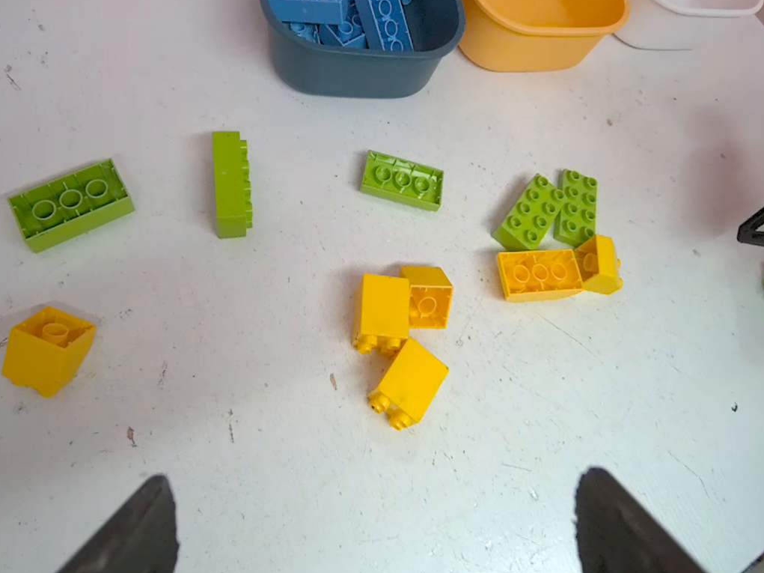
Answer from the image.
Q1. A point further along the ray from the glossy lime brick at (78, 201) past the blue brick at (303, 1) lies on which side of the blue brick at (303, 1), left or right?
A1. right

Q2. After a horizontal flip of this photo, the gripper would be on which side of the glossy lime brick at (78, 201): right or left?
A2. left

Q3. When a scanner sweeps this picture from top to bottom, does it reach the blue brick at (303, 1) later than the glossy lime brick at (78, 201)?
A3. no

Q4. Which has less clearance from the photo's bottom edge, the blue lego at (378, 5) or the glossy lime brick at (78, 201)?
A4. the glossy lime brick

